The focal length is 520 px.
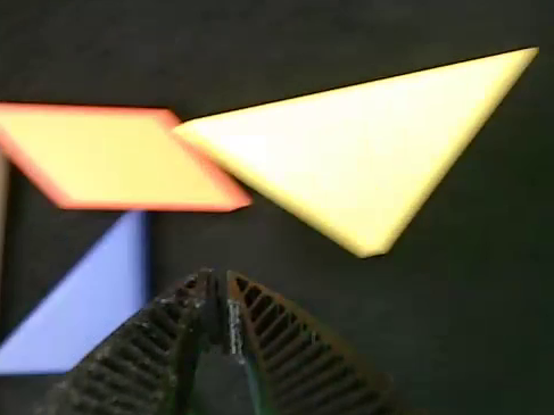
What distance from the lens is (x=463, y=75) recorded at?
0.158 meters

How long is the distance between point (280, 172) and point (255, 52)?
0.117 ft

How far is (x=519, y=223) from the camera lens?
17.2cm

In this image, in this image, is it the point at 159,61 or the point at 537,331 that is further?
the point at 537,331

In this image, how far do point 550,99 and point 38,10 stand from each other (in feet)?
0.508

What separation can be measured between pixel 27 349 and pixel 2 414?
0.088 feet

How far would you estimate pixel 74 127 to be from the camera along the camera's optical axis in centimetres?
14.6

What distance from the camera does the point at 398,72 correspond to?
159mm

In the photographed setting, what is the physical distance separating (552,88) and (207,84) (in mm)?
107

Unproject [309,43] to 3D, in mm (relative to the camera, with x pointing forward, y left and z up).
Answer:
(154, -10, 48)

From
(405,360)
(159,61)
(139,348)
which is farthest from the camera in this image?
(405,360)

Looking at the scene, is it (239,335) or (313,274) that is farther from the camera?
(313,274)

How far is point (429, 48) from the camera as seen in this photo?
159mm

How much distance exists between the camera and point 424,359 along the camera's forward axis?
17.7cm

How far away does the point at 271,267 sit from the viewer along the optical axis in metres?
0.165

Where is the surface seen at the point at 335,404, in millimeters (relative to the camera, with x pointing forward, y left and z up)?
(89, -10, -34)

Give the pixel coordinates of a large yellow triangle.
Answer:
(357,152)

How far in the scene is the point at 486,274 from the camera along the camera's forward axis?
0.174m
